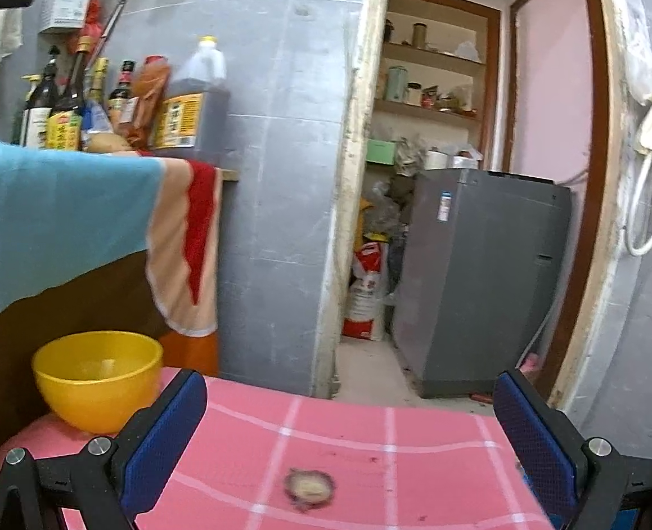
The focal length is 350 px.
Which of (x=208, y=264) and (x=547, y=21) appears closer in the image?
(x=208, y=264)

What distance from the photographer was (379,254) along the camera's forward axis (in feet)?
5.26

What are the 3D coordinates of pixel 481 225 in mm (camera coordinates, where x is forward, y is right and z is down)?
(1021, 495, -129)

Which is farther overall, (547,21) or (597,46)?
(547,21)

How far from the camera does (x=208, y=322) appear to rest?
0.55m

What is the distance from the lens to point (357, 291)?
63.81 inches

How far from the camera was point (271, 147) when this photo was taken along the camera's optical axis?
2.142 feet

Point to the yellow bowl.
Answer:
(98, 380)

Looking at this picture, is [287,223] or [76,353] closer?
[76,353]

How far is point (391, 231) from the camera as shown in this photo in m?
1.66

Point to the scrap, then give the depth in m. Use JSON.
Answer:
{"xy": [311, 486], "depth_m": 0.228}

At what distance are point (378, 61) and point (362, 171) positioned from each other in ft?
0.83

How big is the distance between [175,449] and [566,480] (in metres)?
0.10

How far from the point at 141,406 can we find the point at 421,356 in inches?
42.58

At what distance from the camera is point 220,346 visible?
0.75 metres

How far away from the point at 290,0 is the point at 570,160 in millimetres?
1130

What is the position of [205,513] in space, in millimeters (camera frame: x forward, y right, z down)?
(193, -92, 181)

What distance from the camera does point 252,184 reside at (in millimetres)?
670

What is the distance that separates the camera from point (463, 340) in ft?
3.65
